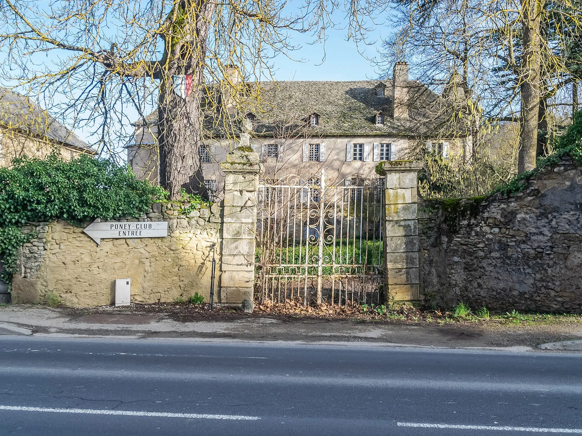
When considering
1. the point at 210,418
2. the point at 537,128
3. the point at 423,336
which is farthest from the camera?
the point at 537,128

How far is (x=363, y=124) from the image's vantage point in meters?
33.0

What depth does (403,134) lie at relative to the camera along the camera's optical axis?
62.9 feet

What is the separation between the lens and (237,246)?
9.27m

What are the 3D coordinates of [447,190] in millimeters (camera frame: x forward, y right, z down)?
(17572, 6359, -1111)

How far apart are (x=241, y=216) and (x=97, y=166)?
3.53m

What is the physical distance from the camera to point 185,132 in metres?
10.6

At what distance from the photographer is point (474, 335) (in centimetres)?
754

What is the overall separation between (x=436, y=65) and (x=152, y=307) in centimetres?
1092

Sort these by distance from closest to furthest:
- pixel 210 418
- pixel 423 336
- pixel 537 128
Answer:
pixel 210 418 < pixel 423 336 < pixel 537 128

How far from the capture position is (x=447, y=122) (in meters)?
14.4

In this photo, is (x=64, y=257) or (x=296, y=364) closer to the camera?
(x=296, y=364)

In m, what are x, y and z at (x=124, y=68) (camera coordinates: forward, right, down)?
(8.79, -3.35, -3.02)

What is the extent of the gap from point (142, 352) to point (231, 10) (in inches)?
279

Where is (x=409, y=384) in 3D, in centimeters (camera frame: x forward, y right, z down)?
(506, 138, 195)

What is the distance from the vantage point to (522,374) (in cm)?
548

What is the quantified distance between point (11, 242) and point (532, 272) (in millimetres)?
10922

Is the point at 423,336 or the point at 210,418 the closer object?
the point at 210,418

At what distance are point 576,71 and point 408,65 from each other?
5589mm

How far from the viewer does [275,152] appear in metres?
28.7

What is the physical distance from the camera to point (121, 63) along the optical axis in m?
8.37

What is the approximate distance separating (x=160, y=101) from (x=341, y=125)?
23277 mm

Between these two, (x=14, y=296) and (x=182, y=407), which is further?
(x=14, y=296)
